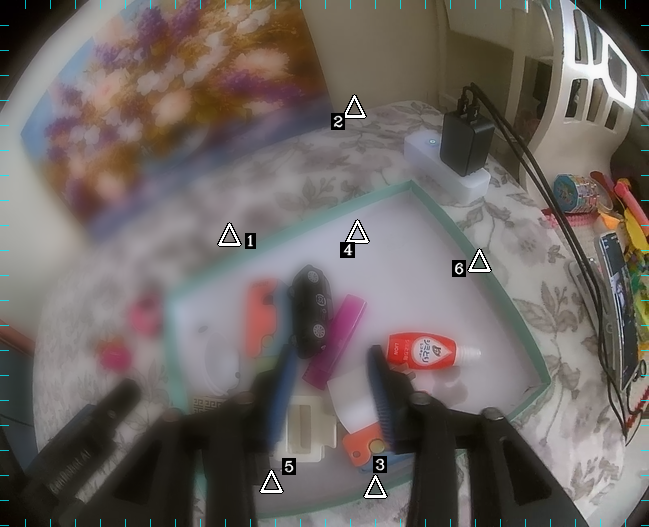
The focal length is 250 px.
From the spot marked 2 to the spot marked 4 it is 32.9 centimeters.
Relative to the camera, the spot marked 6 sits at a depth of 18.1 centimeters.
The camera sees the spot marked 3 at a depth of 14.0 centimeters.
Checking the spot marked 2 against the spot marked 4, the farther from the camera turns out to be the spot marked 2.
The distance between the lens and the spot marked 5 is 15.7 centimeters.
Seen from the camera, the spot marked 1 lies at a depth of 28.7 centimeters.
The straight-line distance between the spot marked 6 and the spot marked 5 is 25.5 centimeters.
